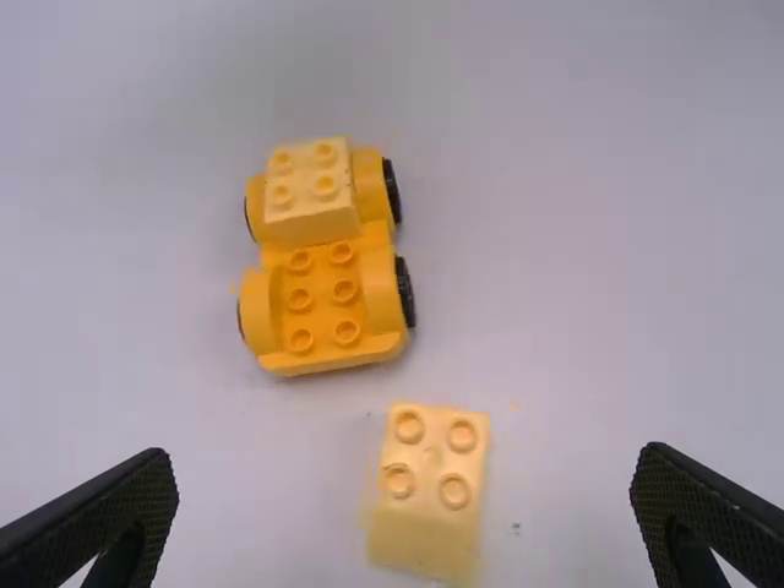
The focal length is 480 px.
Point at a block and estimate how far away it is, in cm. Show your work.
Location: (423, 533)
Endpoints: (376, 485), (480, 500)
Apparent size = sqrt((480 - 376)**2 + (500 - 485)**2) = 105 px
Physical size ~ 3.1 cm
Depth = focal length * physical size / apparent size = 480 * 3.1 / 105 = 14.2 cm
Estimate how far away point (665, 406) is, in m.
0.157
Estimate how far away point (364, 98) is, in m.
0.246
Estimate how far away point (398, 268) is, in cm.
16.5
